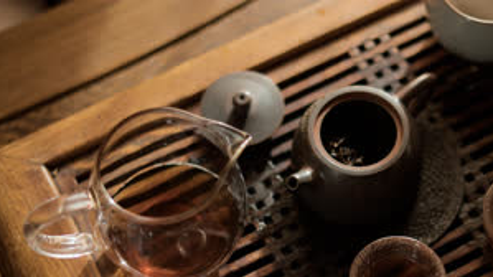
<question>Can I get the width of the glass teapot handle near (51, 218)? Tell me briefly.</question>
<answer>Around 39 millimeters across.</answer>
